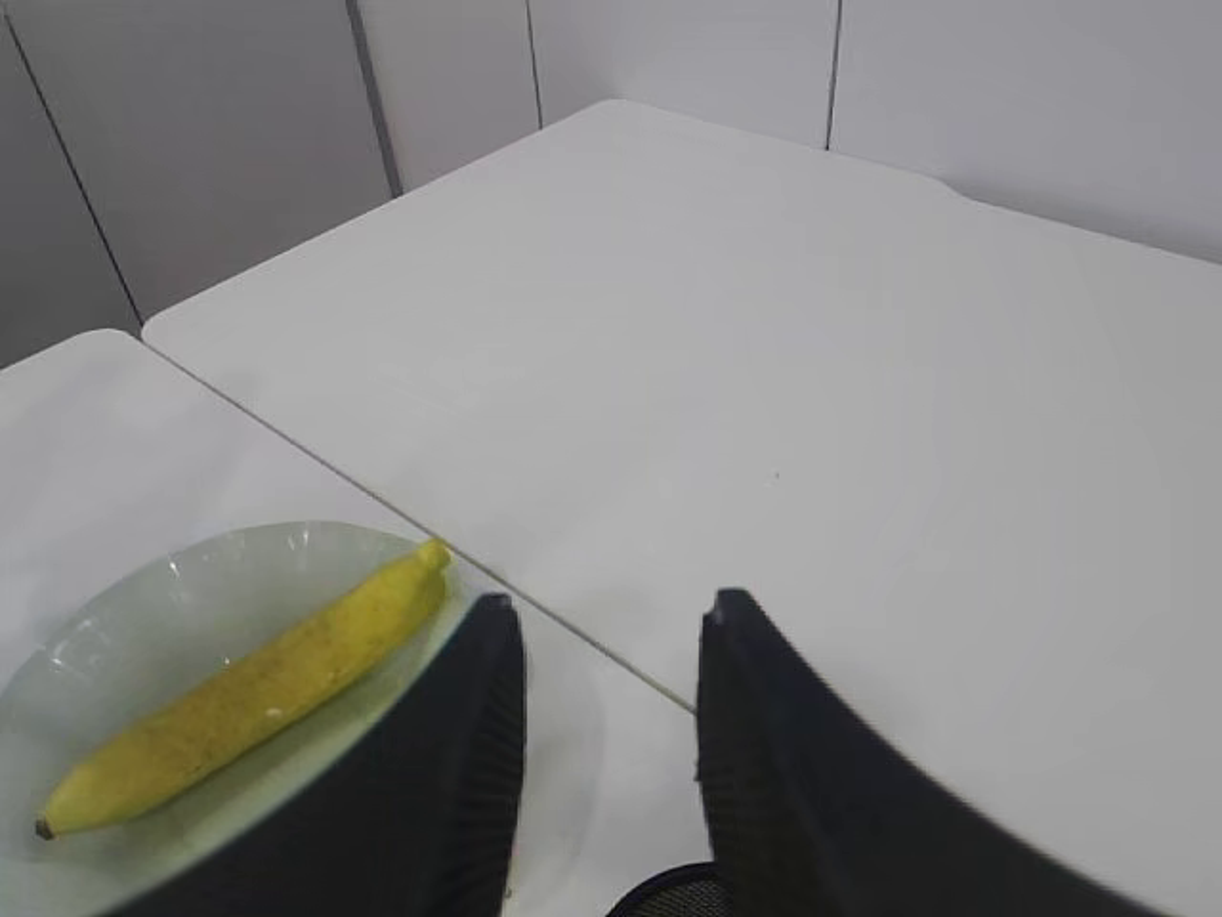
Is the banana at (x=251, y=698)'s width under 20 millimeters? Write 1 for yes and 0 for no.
0

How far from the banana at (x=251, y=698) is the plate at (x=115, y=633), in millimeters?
81 millimeters

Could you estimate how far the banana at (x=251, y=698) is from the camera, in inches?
16.8 inches

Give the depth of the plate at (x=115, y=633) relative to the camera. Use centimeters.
45.2 centimeters

